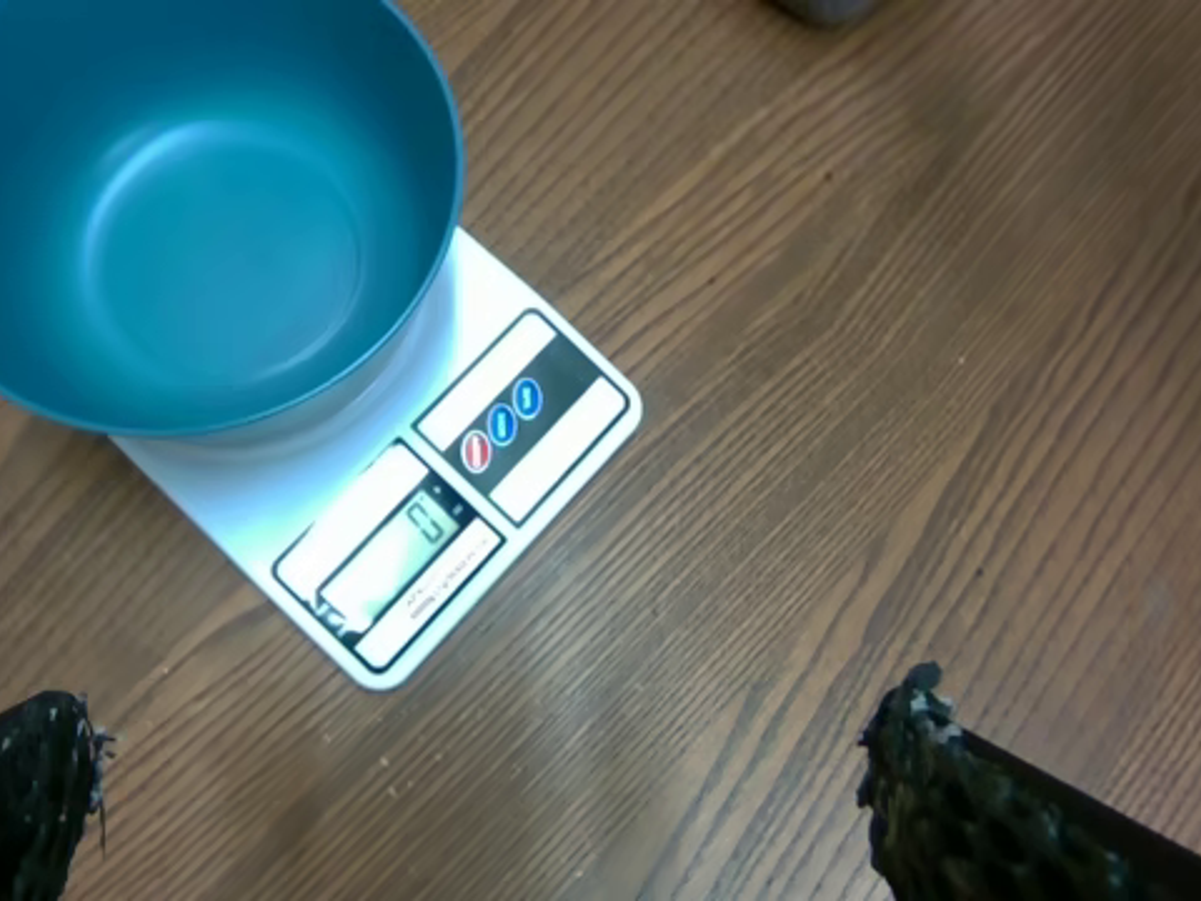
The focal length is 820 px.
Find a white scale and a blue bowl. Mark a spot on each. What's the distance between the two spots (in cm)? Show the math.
White scale: pixel (374, 511), depth ≈ 29.9 cm
Blue bowl: pixel (178, 173), depth ≈ 30.5 cm
Offset across the image ≈ 14.7 cm
Depth offset = 30.5 - 29.9 = 0.6 cm
Total distance = √(offset across the image² + depth offset²) = √(14.7² + 0.6²) = 14.7 cm
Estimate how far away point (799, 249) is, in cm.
35.3
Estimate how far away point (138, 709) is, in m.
0.30
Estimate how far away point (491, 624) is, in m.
0.31
